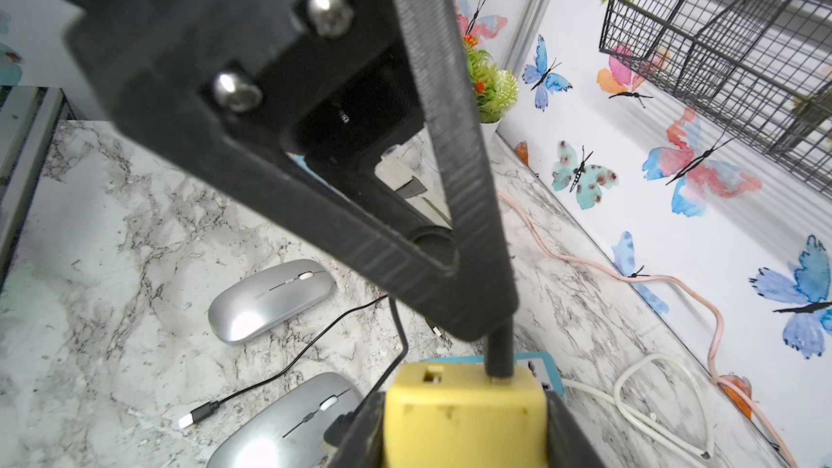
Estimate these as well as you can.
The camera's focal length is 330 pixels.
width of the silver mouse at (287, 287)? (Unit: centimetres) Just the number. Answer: 5.5
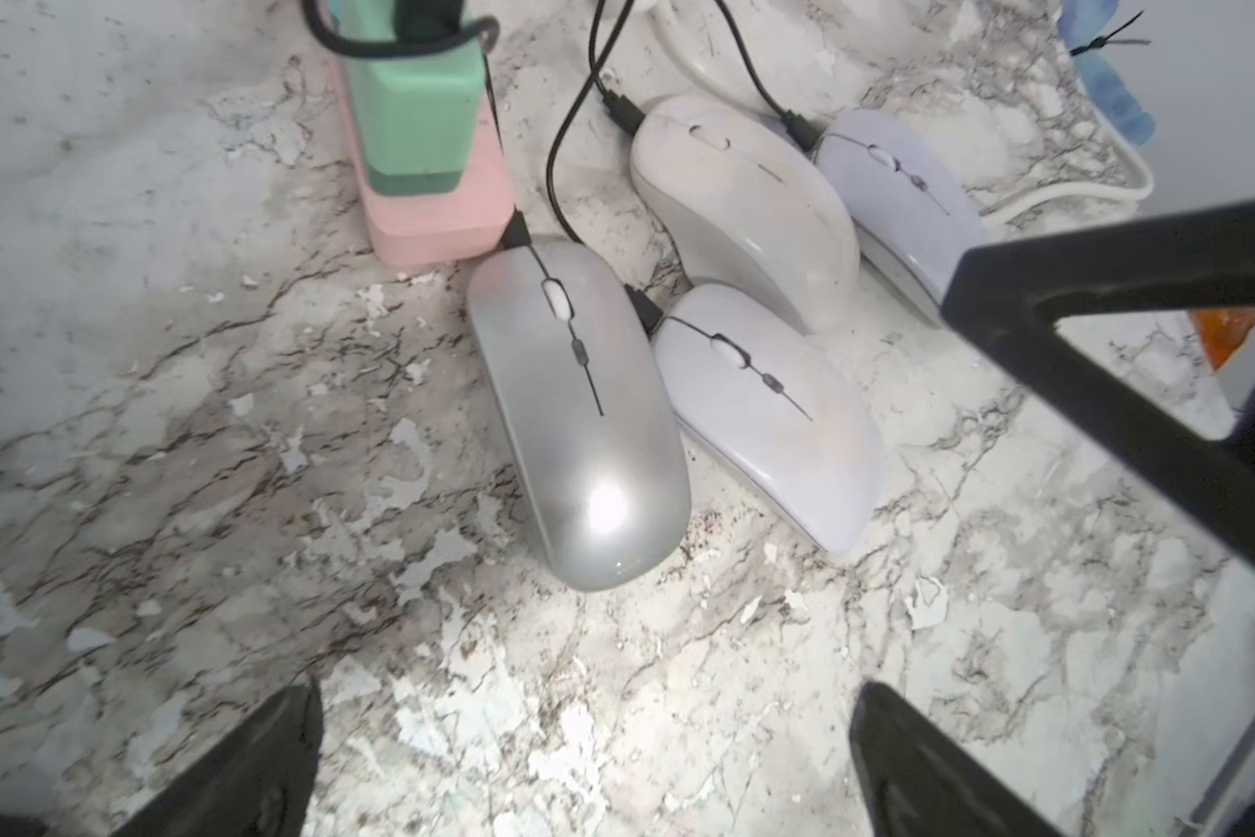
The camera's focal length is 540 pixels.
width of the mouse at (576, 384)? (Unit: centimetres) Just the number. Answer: 5.6
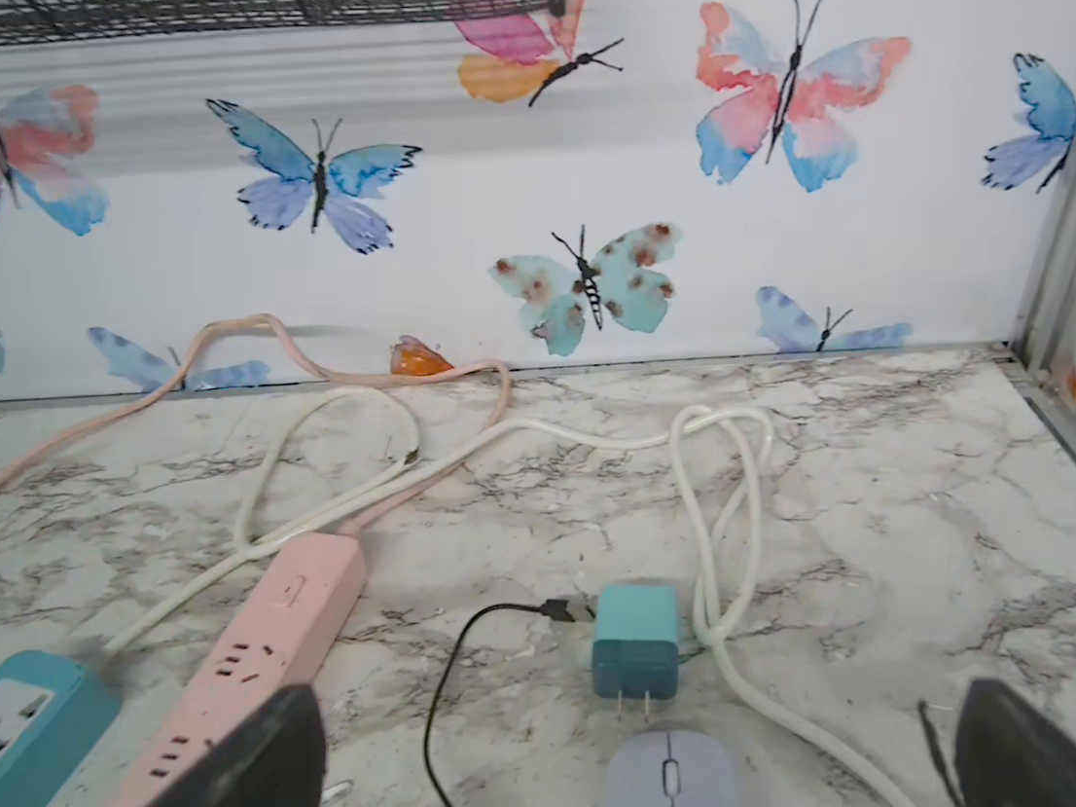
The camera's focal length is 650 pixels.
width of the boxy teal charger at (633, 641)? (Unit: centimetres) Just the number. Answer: 4.0
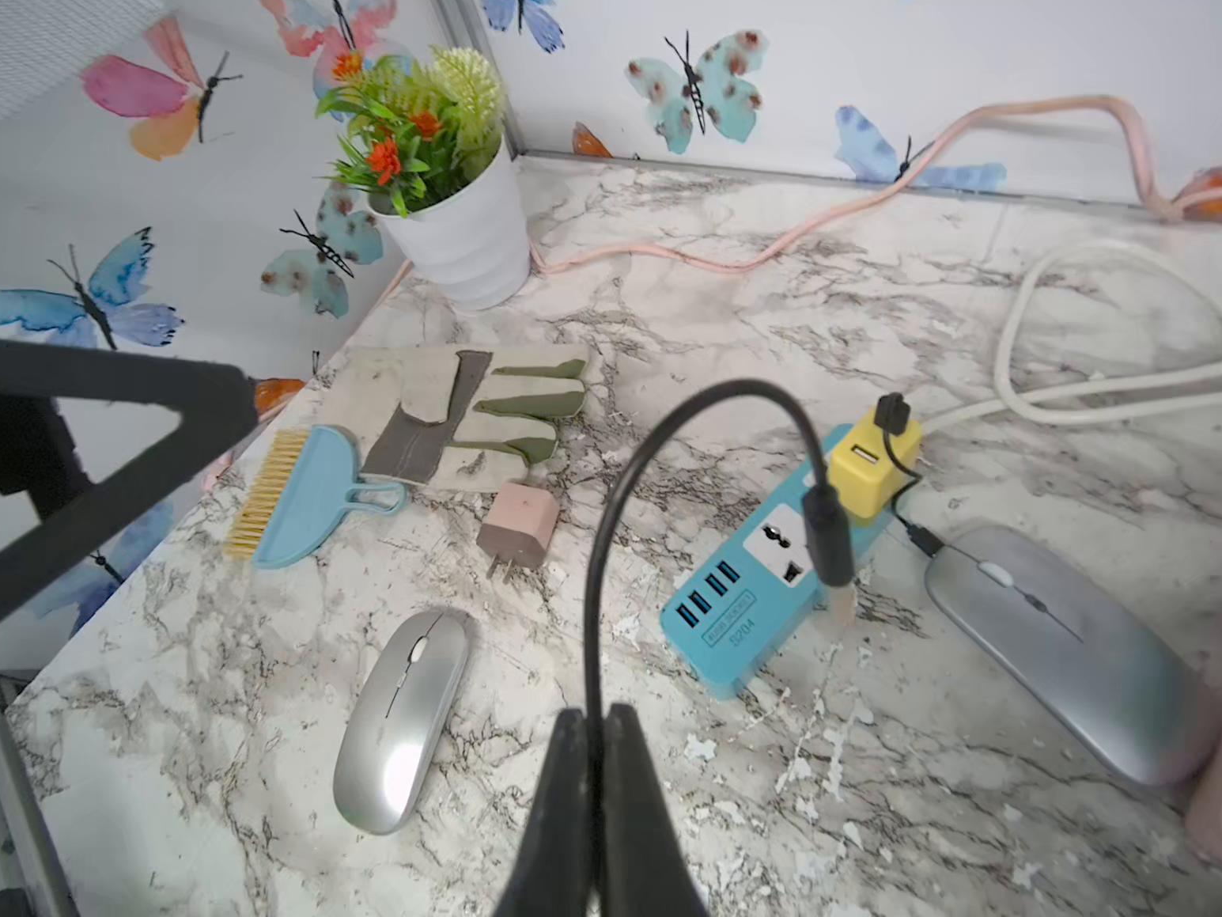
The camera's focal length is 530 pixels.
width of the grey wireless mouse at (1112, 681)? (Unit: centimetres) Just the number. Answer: 5.6
